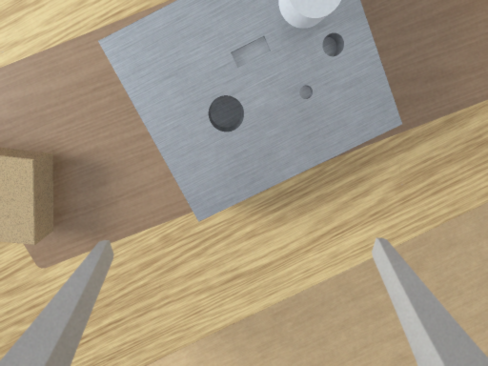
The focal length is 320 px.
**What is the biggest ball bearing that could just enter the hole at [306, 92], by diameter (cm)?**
1.2 cm

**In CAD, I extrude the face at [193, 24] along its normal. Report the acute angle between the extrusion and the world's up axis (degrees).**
0°

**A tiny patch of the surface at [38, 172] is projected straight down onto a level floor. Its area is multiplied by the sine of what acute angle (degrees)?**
1°

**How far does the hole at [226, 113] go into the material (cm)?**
5.4 cm

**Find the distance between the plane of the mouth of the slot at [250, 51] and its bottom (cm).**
0.4 cm

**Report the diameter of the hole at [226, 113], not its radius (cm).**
3.3 cm

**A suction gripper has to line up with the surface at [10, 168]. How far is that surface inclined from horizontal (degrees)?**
0°

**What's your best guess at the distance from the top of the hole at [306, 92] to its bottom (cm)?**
0.7 cm

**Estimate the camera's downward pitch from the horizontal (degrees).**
75°

